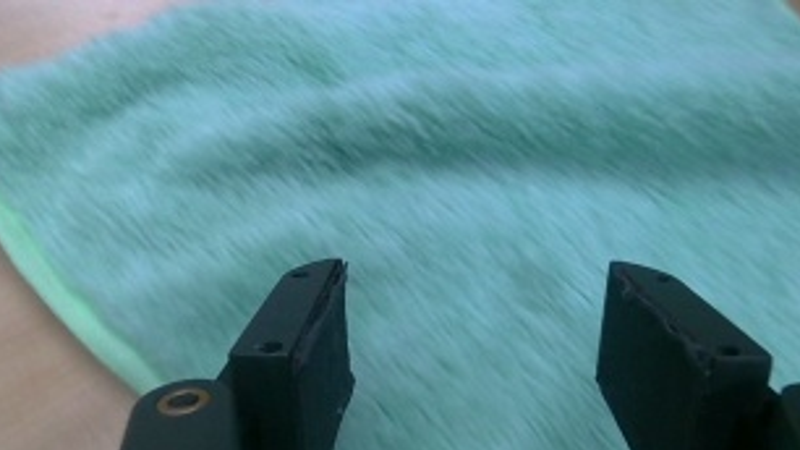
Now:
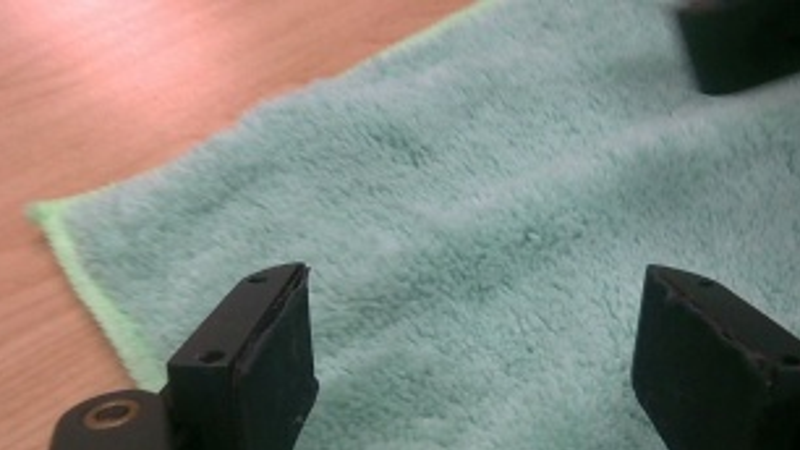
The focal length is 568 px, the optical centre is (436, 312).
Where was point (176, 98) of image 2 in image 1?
out of view
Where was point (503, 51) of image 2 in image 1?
out of view
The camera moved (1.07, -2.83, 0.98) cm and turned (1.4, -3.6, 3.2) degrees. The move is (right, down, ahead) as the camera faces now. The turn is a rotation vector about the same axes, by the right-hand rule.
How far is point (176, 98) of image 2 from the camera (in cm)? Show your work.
Same point in image 1: out of view, so can't triangulate
Depth ≈ 16.7 cm
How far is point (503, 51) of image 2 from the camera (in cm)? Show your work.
Same point in image 1: out of view, so can't triangulate
Depth ≈ 18.5 cm
